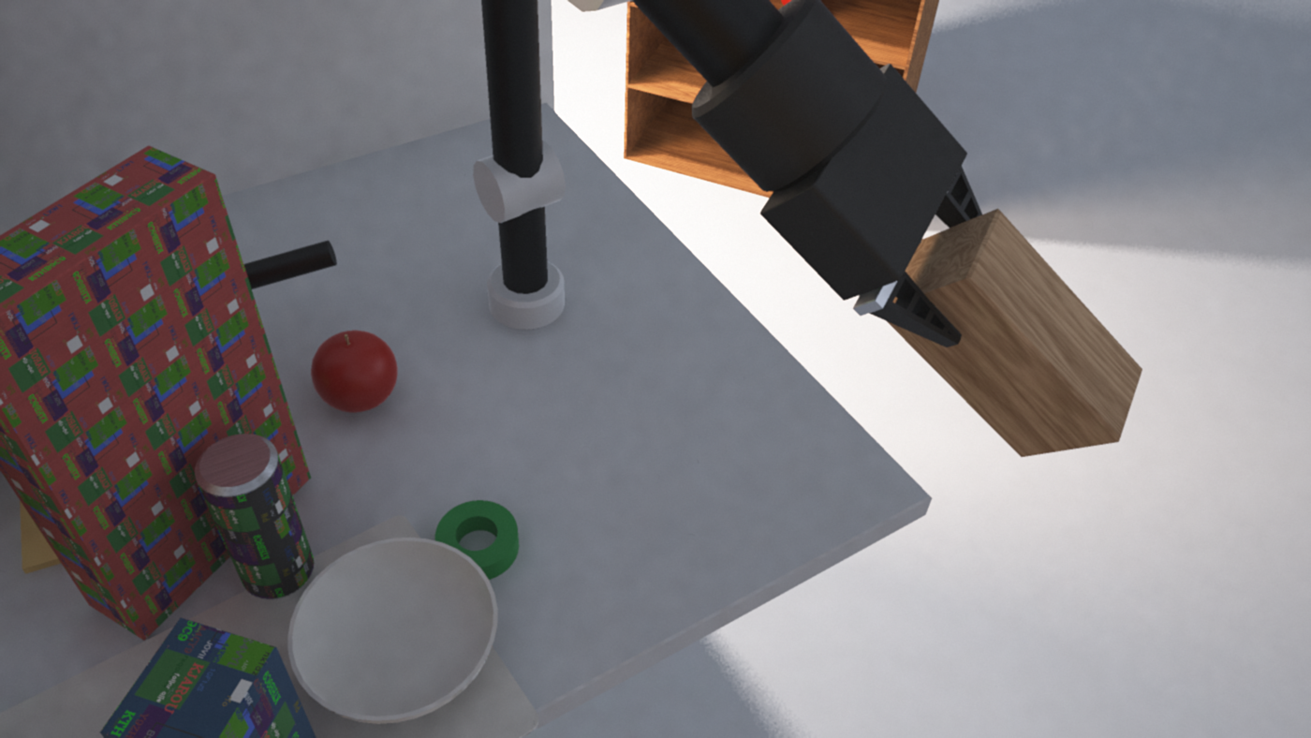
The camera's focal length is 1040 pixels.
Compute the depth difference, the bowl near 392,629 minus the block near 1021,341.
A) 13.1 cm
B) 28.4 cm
B
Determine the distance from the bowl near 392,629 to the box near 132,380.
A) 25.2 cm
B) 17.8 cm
A
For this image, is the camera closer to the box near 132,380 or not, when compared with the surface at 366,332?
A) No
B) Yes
B
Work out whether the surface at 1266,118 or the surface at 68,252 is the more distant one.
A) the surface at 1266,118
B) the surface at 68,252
A
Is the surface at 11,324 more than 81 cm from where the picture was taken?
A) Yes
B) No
B
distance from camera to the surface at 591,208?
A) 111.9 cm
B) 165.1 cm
A
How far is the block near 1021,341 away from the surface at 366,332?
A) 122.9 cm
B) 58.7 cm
B
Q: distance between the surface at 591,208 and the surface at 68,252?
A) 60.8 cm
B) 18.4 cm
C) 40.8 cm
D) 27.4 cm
A
